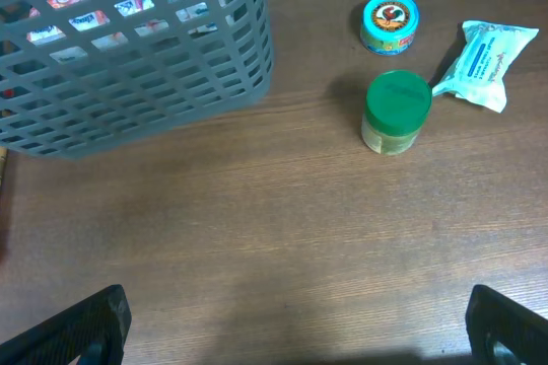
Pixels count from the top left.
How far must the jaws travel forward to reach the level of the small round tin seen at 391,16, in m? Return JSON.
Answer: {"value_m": 0.407}
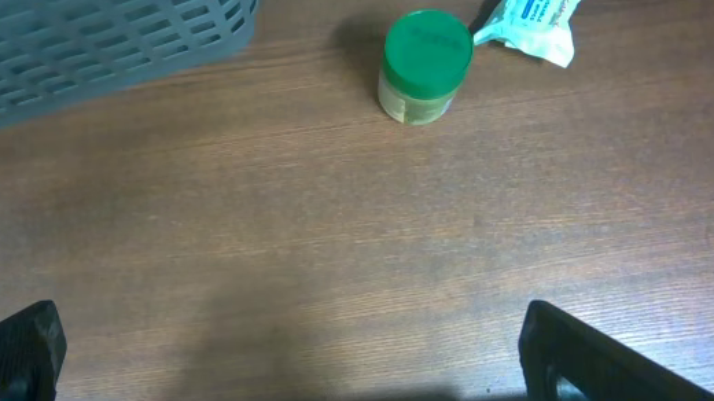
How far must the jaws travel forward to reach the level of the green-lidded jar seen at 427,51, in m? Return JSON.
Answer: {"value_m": 0.269}
